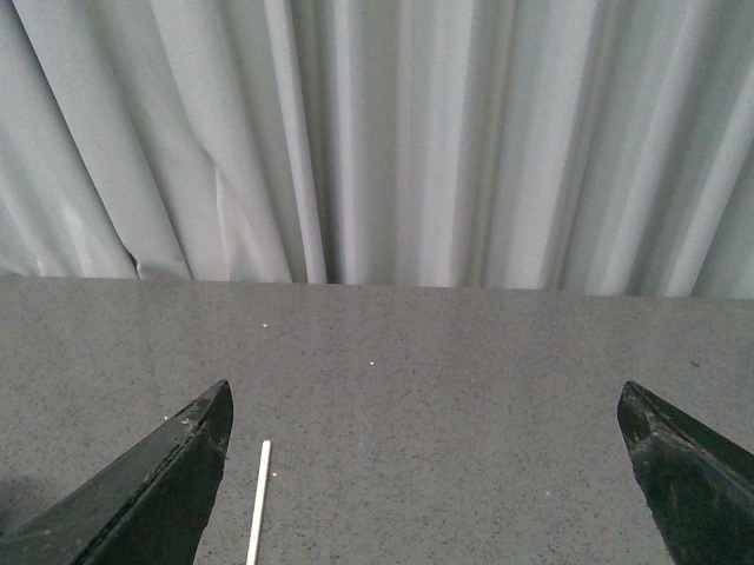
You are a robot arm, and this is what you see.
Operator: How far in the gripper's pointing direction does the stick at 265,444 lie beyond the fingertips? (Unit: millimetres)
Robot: About 235 millimetres
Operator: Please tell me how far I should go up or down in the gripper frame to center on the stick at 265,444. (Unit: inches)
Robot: Down by 11.1 inches
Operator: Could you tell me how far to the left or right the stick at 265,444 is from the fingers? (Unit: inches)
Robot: Left by 4.5 inches
